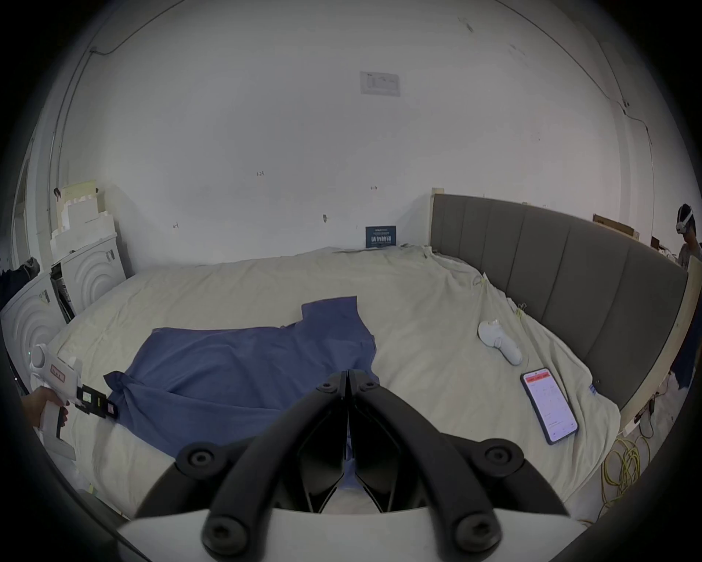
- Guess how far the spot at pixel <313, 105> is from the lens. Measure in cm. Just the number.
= 83.6
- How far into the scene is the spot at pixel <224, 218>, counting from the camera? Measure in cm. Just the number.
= 102.7
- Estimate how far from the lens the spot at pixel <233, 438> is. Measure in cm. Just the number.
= 22.8
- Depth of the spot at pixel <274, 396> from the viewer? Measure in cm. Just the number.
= 30.6
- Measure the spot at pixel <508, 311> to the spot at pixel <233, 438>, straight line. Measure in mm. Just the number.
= 657
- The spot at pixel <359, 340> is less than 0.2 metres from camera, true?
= No.
